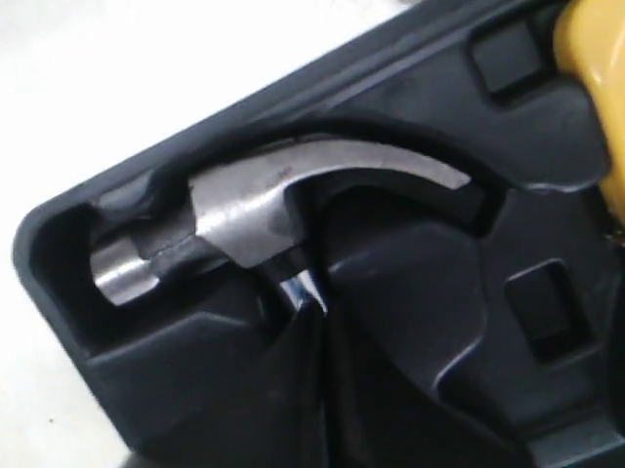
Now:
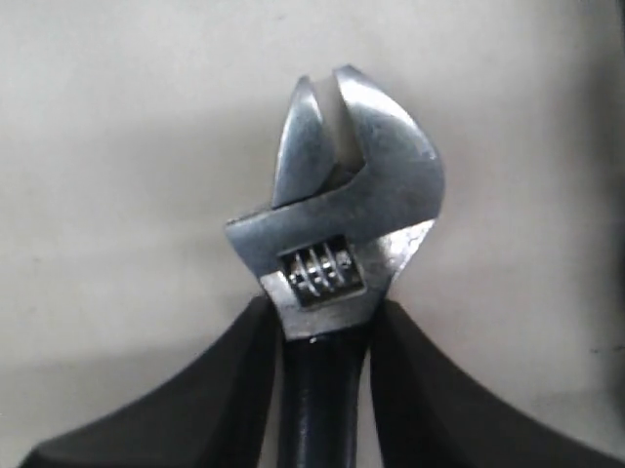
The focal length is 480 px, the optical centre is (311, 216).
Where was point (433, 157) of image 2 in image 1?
out of view
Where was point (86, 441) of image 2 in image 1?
on the gripper
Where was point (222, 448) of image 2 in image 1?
on the gripper
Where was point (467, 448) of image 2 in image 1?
on the gripper
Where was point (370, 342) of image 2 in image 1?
on the gripper
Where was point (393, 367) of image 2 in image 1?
on the gripper
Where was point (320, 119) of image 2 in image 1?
out of view
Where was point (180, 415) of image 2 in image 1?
on the gripper
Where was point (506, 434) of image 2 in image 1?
on the gripper
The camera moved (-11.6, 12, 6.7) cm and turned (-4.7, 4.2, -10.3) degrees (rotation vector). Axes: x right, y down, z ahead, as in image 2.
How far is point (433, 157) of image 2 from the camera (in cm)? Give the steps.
Same point in image 1: out of view, so can't triangulate
Estimated depth ≈ 11.0 cm
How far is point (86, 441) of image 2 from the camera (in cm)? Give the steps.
Same point in image 1: it moves with the camera, so can't triangulate
Estimated depth ≈ 5.7 cm
